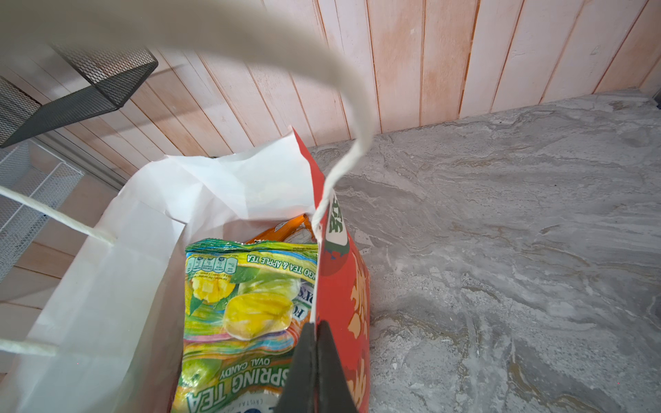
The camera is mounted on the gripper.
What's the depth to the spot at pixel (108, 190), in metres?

0.686

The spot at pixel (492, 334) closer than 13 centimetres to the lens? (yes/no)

no

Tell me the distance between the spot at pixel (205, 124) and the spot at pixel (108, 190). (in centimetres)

42.8

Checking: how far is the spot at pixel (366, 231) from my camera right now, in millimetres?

375

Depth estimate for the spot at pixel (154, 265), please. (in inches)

7.4

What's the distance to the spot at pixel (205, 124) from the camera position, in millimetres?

513

